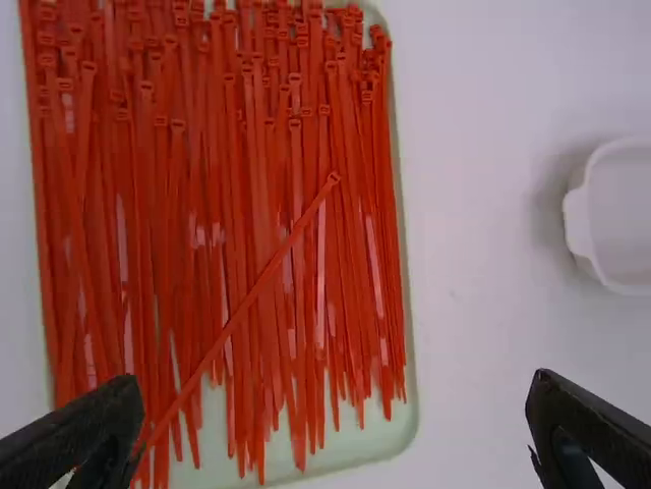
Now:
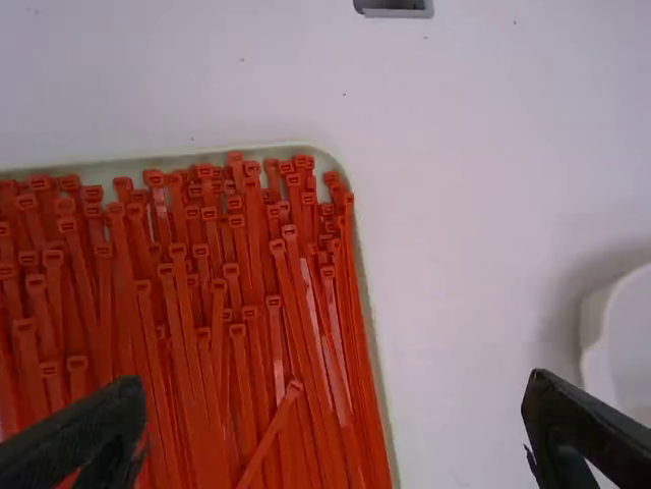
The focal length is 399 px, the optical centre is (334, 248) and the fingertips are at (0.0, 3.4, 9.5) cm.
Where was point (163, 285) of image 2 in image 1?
[244, 80]
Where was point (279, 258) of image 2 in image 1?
[331, 77]
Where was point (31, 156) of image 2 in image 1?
out of view
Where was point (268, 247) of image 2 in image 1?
[323, 67]
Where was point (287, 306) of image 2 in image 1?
[334, 115]
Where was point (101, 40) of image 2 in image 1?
out of view
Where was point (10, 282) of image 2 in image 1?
[138, 54]
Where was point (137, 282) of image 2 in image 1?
[225, 75]
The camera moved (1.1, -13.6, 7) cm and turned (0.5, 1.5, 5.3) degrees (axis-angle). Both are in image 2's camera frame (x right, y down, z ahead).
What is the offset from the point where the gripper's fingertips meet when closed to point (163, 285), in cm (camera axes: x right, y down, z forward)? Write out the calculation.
Match in image 1: (244, 80)
Lens distortion: small
With the camera's turn undone = (244, 80) rotated by (-0.5, -1.5, -5.3) degrees = (218, 92)
Shift in y = 92 - 285 = -193 px
Pixels from centre = 92 - 248 = -156 px
Depth = (focal length * move down - pixels from centre * move ahead) / shift = (399 * (-13.6) - (-156) * 7) / (-193) = (-5426.4 - (-1092)) / (-193) = -4334.4 / (-193) = 22.5 cm
Right of the camera = (x - centre x) * depth / focal length = (163 - 334) * 22.5 / 399 = -9.6 cm
Down from the camera = (y - centre y) * depth / focal length = (285 - 248) * 22.5 / 399 = 2.1 cm
Offset = (right, down, depth) - fingertips = (-9.6, 2.1, 22.5) - (0.0, 3.4, 9.5) = (-9.6, -1.3, 13.0) cm
Between the fingers? no
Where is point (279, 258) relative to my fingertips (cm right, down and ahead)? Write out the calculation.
Match in image 1: (331, 77)
Lens distortion: small
With the camera's turn undone = (331, 77) rotated by (-0.5, -1.5, -5.3) degrees = (305, 82)
Shift in y = 82 - 258 = -176 px
Pixels from centre = 82 - 248 = -166 px
Depth = (focal length * move down - pixels from centre * move ahead) / shift = (399 * (-13.6) - (-166) * 7) / (-176) = (-5426.4 - (-1162)) / (-176) = -4264.4 / (-176) = 24.2 cm
Right of the camera = (x - centre x) * depth / focal length = (279 - 334) * 24.2 / 399 = -3.3 cm
Down from the camera = (y - centre y) * depth / focal length = (258 - 248) * 24.2 / 399 = 0.6 cm
Offset = (right, down, depth) - fingertips = (-3.3, 0.6, 24.2) - (0.0, 3.4, 9.5) = (-3.3, -2.8, 14.7) cm
Between the fingers? no
